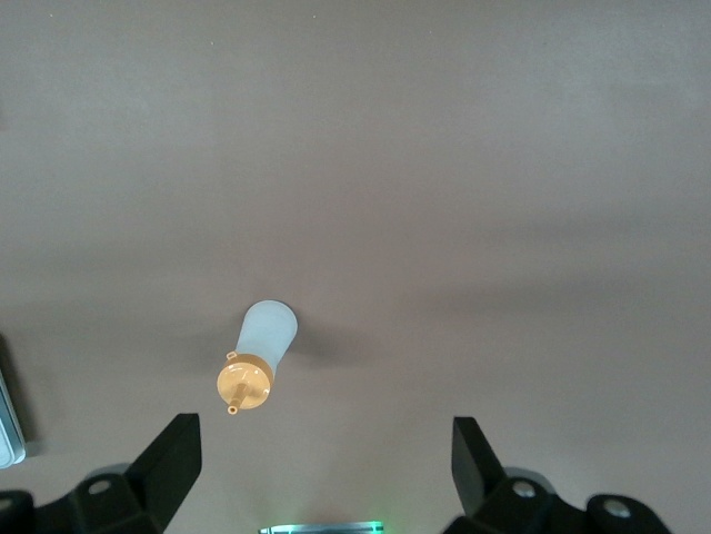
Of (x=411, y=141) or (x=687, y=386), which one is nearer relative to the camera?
(x=411, y=141)

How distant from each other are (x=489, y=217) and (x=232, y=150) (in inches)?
12.87

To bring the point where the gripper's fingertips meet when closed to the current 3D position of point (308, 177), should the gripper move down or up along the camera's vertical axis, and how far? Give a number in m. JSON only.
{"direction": "up", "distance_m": 0.171}

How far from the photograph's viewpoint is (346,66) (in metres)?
0.49

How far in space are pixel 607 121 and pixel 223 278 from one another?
514 millimetres

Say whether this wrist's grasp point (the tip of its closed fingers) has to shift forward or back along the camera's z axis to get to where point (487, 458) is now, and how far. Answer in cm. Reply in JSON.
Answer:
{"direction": "back", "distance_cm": 4.4}

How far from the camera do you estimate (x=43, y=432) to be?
2.033 ft

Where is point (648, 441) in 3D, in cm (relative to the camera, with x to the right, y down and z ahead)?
(43.8, 26.0, 64.3)

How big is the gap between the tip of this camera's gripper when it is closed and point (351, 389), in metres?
0.46

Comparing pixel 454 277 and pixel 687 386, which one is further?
pixel 687 386

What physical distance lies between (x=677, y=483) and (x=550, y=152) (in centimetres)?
56.3

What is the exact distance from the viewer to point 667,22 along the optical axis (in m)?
0.48

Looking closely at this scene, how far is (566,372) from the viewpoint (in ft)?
1.99

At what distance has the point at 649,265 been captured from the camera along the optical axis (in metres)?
0.56

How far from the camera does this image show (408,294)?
570mm

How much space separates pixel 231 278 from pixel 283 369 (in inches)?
5.78

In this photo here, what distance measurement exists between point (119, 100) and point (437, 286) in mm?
447

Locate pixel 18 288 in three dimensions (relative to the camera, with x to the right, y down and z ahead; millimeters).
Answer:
(-446, 26, 559)

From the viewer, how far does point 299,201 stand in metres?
0.53

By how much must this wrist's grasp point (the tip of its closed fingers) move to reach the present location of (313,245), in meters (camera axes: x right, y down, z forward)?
(-0.046, -0.090, 0.385)

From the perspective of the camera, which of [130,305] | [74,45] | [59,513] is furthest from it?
[130,305]

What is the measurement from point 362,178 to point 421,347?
24.2 centimetres

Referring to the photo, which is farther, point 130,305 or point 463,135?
point 130,305

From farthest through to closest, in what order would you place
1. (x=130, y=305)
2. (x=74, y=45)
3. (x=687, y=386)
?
(x=687, y=386)
(x=130, y=305)
(x=74, y=45)

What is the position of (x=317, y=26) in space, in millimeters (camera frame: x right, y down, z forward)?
(-46, -272, 479)

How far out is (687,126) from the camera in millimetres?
517

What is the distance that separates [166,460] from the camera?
12.1 cm
